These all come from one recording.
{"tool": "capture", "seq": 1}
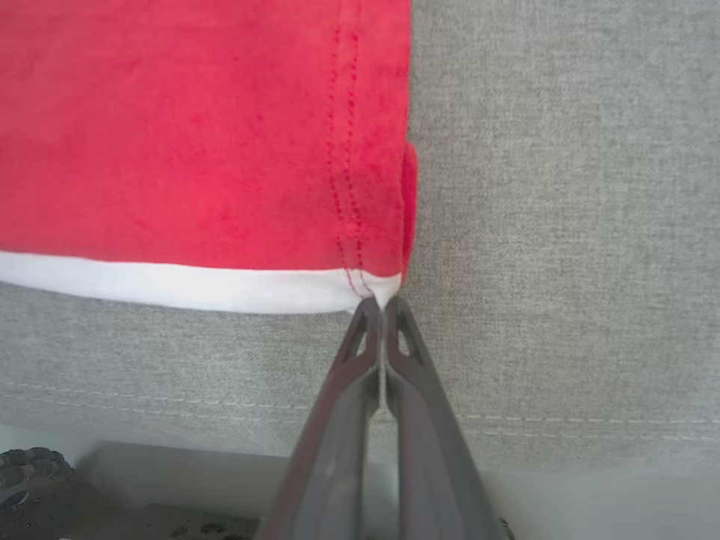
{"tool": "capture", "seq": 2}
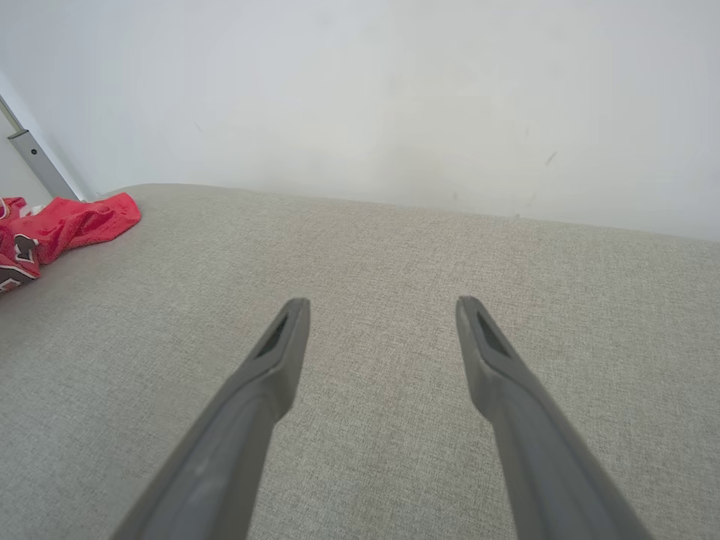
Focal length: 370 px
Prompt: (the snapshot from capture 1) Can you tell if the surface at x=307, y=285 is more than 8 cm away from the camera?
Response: yes

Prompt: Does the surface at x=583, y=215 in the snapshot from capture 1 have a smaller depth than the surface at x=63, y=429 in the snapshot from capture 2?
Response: yes

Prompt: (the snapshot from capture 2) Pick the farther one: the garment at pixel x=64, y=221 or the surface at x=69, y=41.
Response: the surface at x=69, y=41

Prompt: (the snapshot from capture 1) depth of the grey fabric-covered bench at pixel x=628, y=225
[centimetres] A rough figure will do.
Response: ~9 cm

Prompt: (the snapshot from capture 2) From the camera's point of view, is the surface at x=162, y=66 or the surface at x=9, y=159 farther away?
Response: the surface at x=9, y=159

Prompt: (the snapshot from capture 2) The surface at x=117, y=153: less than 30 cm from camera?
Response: no

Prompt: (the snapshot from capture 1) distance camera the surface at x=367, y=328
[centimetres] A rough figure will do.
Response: ~9 cm

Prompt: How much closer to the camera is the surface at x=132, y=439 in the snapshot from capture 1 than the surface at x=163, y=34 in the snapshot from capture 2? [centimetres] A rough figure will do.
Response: 44 cm

